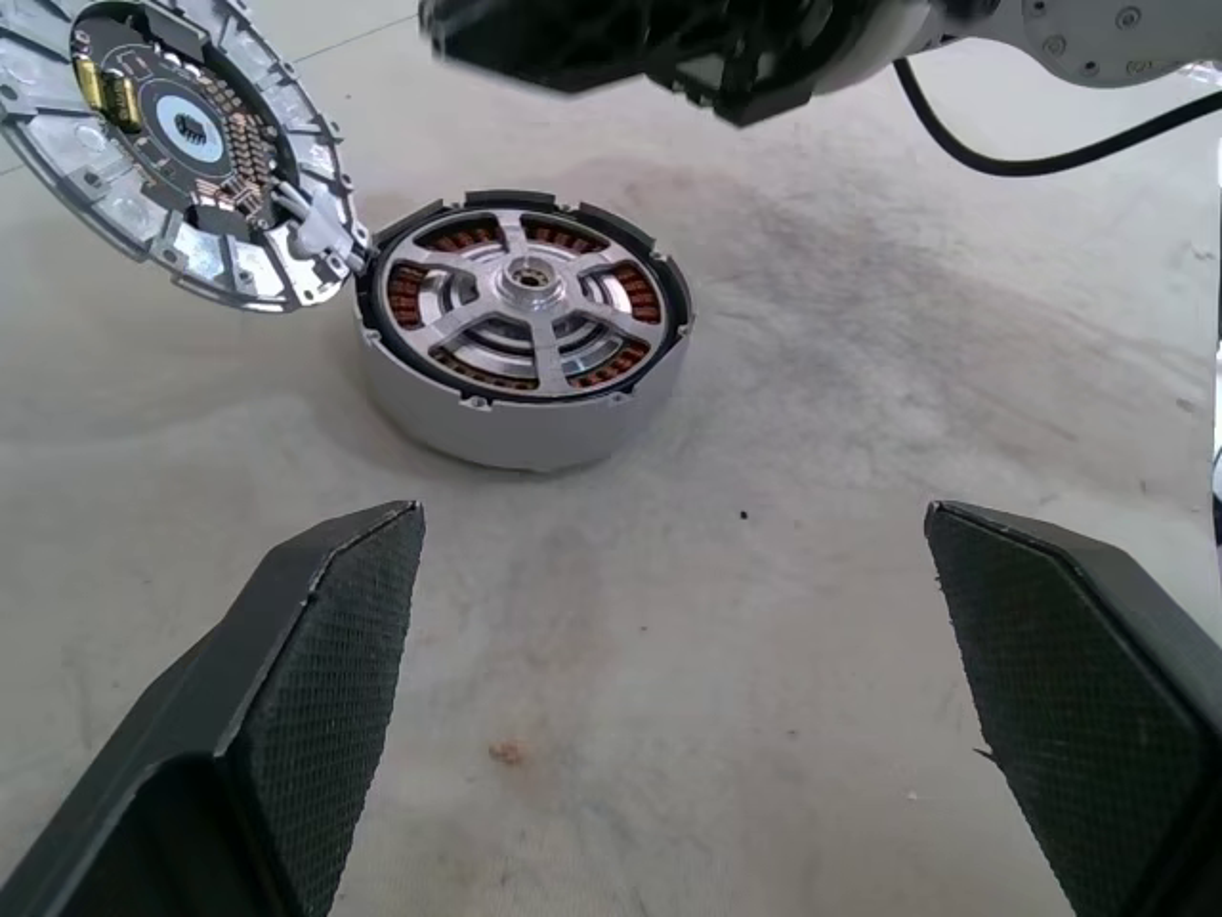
Query: With the camera at the origin and axes x right, y down, z forward, what are the coordinates of the round silver-grey motor housing in metres?
Result: (-0.027, -0.041, 0.217)
Query: Determine the 3D coordinates of the lid in the camera frame, defined as x right, y down, z forward, and express them in metres.
Result: (-0.099, -0.075, 0.159)
